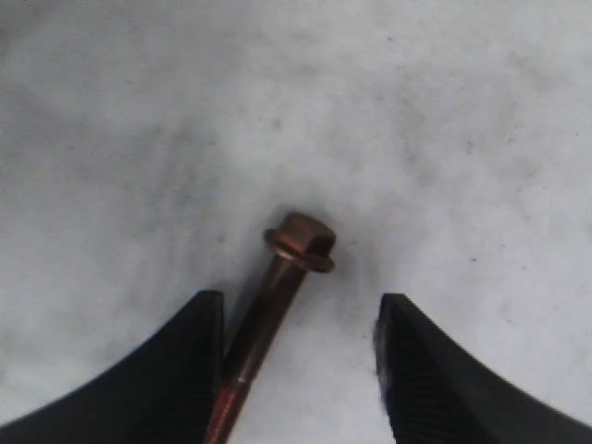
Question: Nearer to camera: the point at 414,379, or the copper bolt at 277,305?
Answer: the point at 414,379

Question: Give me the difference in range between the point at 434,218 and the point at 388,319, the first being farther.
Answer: 3.1 cm

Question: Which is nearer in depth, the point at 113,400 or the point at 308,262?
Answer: the point at 113,400

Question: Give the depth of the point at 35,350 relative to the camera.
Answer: 12.3 cm

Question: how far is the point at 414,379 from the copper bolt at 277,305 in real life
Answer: 4.5 cm

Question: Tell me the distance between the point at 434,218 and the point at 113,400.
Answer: 10.3 cm

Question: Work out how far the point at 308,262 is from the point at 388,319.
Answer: 2.6 cm

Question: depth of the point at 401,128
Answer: 13.3 cm

